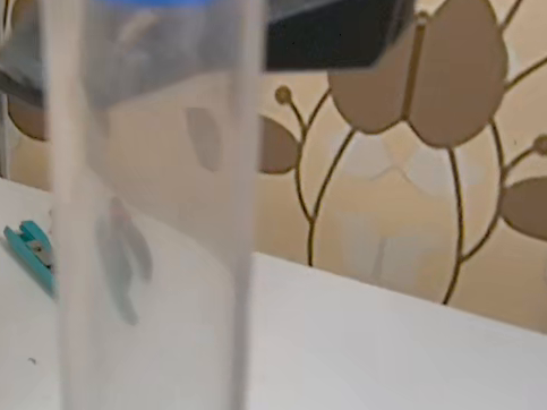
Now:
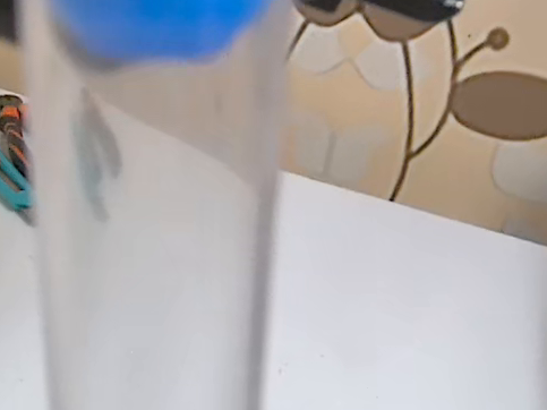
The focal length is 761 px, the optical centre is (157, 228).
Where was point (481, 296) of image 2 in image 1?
[538, 401]
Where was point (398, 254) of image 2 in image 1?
[450, 357]
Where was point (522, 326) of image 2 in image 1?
out of view
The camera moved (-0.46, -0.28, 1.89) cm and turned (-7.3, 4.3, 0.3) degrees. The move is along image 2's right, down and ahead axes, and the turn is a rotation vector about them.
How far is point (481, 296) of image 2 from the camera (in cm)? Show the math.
In image 1: (538, 401)
Lens distortion: small, but non-square pixels can throw off triangulation
Depth ~ 55.3 cm
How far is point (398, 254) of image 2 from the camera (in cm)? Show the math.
In image 1: (450, 357)
Lens distortion: small, but non-square pixels can throw off triangulation
Depth ~ 58.8 cm
